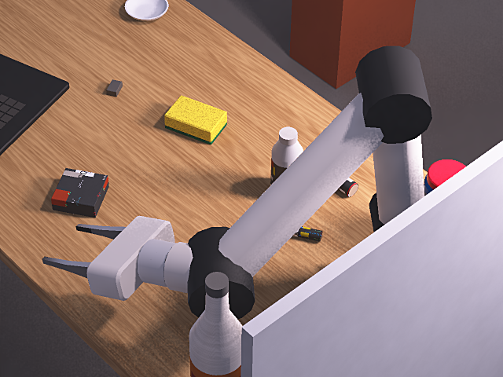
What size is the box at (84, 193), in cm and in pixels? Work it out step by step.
True size ≈ 8.0 cm
Edges: (56, 188), (104, 197)
Size in the image = sqrt((104 - 56)^2 + (197 - 188)^2) = 49 px
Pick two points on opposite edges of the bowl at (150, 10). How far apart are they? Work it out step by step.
True size ≈ 7.7 cm
Edges: (126, 10), (166, 10)
Size in the image = 166 - 126 = 40 px
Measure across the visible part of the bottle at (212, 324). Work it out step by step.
True size ≈ 6.1 cm
Edges: (194, 324), (240, 324)
Size in the image = 240 - 194 = 46 px
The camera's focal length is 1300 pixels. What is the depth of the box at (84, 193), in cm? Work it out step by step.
Distance from the camera = focal length * true size / size in the image = 1300 * 8.0 / 49 = 212.2 cm
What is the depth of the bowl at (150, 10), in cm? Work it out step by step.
Distance from the camera = focal length * true size / size in the image = 1300 * 7.7 / 40 = 250.2 cm
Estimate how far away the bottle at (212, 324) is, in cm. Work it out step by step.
Distance from the camera = focal length * true size / size in the image = 1300 * 6.1 / 46 = 172.4 cm
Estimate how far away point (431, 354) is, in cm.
195.6
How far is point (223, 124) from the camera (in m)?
2.284
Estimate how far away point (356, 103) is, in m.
1.750
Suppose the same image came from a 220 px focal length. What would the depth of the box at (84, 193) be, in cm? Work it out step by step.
Distance from the camera = focal length * true size / size in the image = 220 * 8.0 / 49 = 35.9 cm
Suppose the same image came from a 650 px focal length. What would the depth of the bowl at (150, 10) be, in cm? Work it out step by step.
Distance from the camera = focal length * true size / size in the image = 650 * 7.7 / 40 = 125.1 cm
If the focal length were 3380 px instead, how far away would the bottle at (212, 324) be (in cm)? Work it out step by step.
Distance from the camera = focal length * true size / size in the image = 3380 * 6.1 / 46 = 448.2 cm
